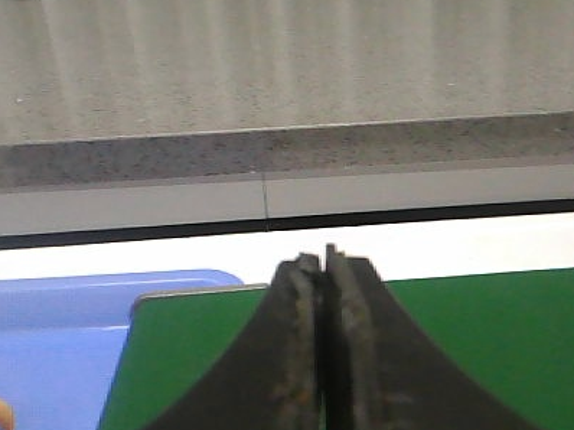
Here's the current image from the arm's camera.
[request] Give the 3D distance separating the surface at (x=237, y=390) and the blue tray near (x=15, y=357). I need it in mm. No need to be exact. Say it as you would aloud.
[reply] Four hundred forty-two millimetres.
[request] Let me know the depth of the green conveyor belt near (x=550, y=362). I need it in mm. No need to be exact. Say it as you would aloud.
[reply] Three hundred forty-four millimetres.
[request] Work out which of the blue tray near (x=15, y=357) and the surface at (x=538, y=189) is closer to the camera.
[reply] The blue tray near (x=15, y=357).
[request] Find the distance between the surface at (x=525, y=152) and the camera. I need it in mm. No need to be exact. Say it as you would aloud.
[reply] Five hundred seventy-five millimetres.
